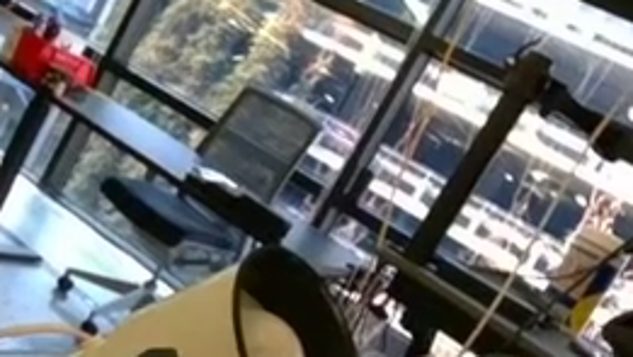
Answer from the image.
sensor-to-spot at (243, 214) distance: 2.1 m
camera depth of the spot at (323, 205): 3.8 m
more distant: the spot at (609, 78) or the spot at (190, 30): the spot at (190, 30)
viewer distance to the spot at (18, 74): 2.6 m
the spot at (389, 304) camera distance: 1.3 m
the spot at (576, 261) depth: 1.6 m
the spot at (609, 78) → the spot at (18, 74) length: 2.4 m
